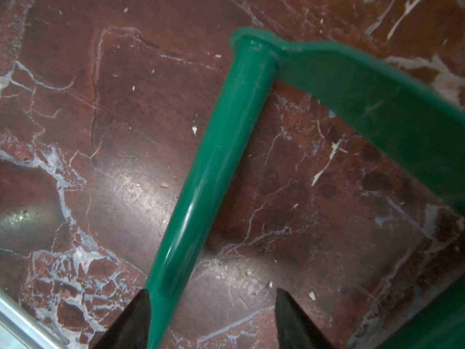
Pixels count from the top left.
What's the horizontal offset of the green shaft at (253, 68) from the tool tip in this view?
Right 18 mm

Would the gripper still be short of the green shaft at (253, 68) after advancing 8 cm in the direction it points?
No

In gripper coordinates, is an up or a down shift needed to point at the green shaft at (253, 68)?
Up

